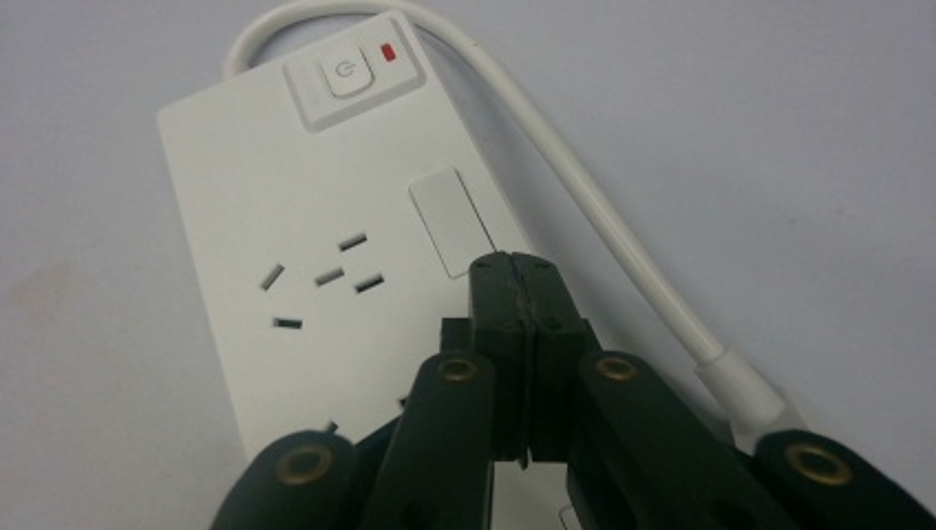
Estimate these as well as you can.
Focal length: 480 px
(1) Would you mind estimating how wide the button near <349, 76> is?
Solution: approximately 1.3cm
